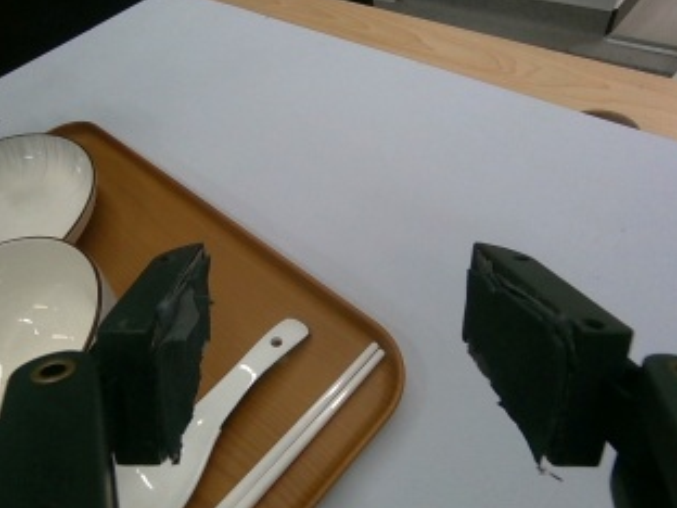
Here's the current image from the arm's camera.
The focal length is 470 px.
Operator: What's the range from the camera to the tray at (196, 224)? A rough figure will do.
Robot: The camera is 12 in from the tray at (196, 224).
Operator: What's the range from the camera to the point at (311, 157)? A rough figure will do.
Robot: The camera is 14 in from the point at (311, 157).
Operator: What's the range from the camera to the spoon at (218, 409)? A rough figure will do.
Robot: The camera is 9 in from the spoon at (218, 409).
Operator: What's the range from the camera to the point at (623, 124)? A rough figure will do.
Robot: The camera is 14 in from the point at (623, 124).
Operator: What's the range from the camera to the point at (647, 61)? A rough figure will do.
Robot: The camera is 58 in from the point at (647, 61).
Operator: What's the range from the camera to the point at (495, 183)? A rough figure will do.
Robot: The camera is 12 in from the point at (495, 183).
